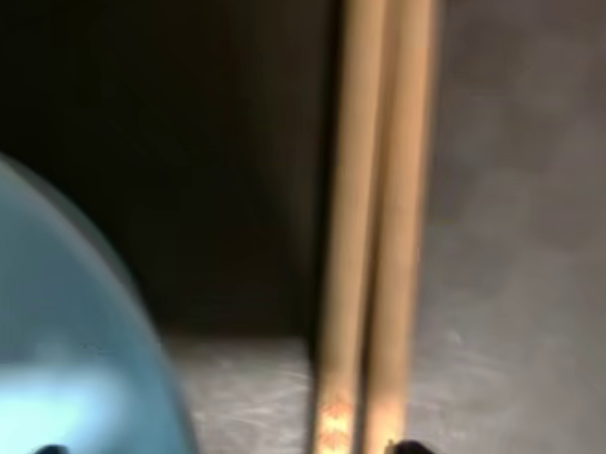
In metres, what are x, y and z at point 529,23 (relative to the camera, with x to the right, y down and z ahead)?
(0.040, -0.036, 0.115)

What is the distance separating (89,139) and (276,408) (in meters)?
0.07

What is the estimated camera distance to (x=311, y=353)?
0.12 m

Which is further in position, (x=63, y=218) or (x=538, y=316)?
(x=538, y=316)

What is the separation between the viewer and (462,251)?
122 millimetres

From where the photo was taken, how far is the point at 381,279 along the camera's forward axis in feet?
0.39

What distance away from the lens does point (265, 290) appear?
118 mm

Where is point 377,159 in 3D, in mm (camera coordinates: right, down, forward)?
(13, -12, 116)

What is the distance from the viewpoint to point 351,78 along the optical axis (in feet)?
0.36

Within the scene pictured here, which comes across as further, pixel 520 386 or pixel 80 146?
pixel 520 386

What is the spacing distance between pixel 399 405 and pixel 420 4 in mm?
77

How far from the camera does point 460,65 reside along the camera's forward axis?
0.12 m

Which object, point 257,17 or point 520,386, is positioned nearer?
point 257,17

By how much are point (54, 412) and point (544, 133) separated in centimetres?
10.8

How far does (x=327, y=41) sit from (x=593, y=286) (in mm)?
72

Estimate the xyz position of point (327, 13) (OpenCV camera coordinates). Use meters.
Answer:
(0.004, -0.037, 0.109)

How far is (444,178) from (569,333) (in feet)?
0.14

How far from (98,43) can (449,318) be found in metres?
0.09

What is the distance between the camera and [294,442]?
12.5 centimetres

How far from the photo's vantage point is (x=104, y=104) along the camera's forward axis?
10.7cm

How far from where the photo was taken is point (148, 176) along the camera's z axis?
0.11m
